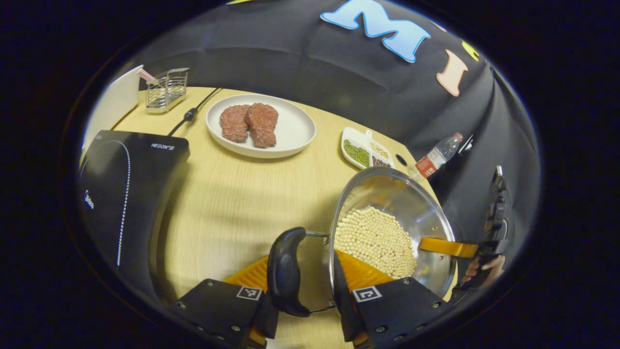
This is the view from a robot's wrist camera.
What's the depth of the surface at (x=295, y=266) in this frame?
Around 9.0 cm.
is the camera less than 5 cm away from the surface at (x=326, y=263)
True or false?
False.
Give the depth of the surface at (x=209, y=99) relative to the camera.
Around 28.9 cm.
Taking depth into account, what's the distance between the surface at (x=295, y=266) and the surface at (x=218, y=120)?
Around 29.3 cm.
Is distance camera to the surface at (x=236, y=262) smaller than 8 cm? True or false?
False.
